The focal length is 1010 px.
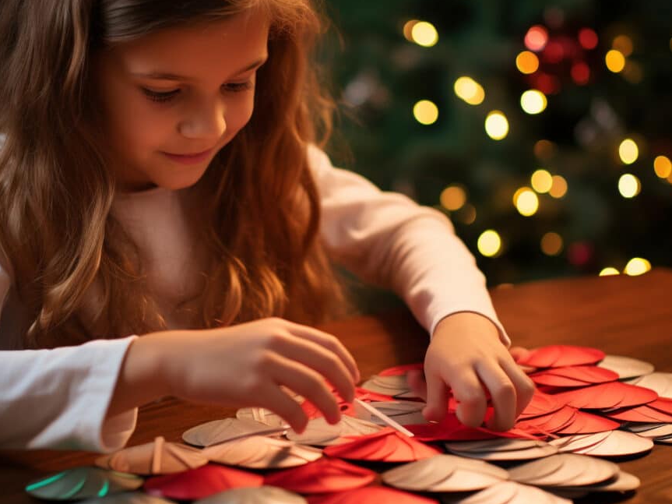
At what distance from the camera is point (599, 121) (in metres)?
2.43

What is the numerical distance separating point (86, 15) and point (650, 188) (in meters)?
1.70

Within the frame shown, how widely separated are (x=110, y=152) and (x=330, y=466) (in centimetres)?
47

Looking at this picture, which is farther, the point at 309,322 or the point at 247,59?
the point at 309,322

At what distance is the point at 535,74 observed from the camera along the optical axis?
2.28 meters

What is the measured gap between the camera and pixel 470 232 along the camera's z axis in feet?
7.82

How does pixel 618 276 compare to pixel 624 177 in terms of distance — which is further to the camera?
pixel 624 177

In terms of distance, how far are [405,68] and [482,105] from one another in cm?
20

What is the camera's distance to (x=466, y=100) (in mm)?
2266

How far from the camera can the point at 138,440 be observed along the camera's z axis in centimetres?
86

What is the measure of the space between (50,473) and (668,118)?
2.00 m

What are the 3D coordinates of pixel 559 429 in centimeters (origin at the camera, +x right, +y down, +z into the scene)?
(19, 15, 88)

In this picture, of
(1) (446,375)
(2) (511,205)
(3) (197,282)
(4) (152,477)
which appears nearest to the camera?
(4) (152,477)

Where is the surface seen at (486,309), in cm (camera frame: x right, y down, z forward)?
(16, 6, 109)

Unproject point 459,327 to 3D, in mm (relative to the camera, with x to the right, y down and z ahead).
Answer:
(125, 77, 1031)

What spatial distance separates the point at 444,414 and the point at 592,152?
155 centimetres

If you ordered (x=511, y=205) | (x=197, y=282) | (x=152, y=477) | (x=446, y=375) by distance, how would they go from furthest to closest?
1. (x=511, y=205)
2. (x=197, y=282)
3. (x=446, y=375)
4. (x=152, y=477)

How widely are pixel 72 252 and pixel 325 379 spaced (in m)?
0.32

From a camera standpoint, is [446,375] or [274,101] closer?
[446,375]

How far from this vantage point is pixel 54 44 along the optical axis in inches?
40.0

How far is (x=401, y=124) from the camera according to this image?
8.04ft

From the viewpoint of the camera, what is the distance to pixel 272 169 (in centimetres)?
125

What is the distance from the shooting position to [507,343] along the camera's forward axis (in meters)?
1.07
